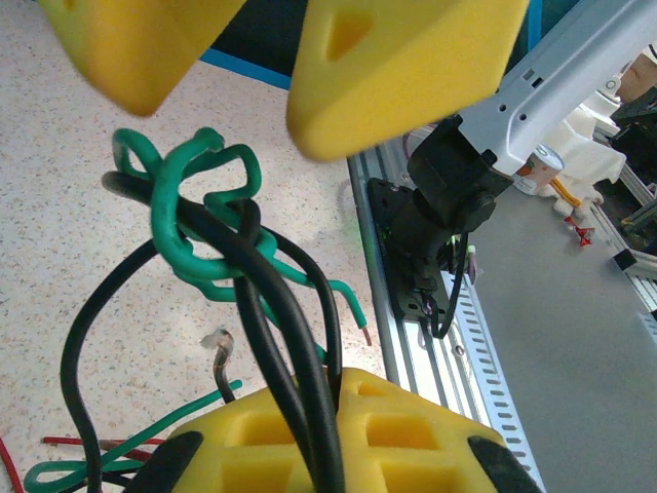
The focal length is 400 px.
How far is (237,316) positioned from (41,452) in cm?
14.6

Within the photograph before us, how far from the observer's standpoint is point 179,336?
293mm

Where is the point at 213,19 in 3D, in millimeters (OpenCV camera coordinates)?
(-25, -48, 84)

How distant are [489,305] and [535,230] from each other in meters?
0.24

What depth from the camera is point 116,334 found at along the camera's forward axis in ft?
0.90

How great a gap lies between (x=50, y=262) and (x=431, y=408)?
307mm

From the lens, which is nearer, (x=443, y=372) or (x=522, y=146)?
(x=522, y=146)

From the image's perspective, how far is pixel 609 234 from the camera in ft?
2.44

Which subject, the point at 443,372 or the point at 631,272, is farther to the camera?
the point at 631,272

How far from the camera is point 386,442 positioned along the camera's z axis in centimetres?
7.3

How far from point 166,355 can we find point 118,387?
0.04 metres

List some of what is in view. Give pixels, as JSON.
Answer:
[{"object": "black cables", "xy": [293, 350]}]

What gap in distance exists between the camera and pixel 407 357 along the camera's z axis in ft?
1.21

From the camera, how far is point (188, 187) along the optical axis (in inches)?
15.16

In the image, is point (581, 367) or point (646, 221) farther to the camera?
point (646, 221)

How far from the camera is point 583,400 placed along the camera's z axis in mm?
432

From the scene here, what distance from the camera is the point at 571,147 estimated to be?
27.26 inches

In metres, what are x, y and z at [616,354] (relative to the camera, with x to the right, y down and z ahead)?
(0.374, 0.141, 0.512)
